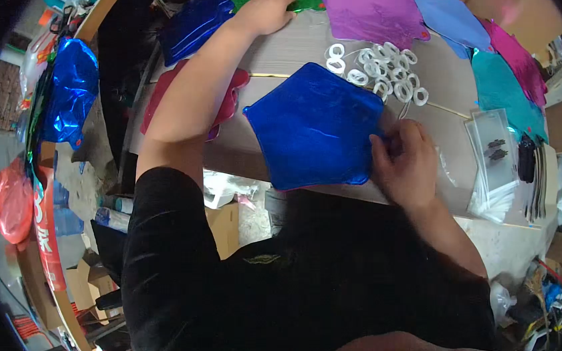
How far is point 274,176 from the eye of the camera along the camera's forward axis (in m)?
0.357

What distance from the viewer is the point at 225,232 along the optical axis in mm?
992

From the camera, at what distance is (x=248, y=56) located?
1.263 ft

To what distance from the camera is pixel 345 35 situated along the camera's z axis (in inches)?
13.27

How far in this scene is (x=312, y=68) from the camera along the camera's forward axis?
1.160 ft

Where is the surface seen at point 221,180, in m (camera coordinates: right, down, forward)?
(-0.215, 0.018, 0.723)

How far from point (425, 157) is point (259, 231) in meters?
1.079

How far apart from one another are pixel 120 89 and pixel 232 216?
1.164 meters

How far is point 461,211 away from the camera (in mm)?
277

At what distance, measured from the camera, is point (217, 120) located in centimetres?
38.3

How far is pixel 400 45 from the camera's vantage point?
312 millimetres

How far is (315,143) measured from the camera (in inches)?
13.45

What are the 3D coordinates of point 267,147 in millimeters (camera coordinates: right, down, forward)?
(-24, -49, 361)

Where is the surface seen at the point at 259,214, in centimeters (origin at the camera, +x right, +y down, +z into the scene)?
(-12.9, 22.6, 119.6)

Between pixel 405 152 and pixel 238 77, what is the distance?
0.330m
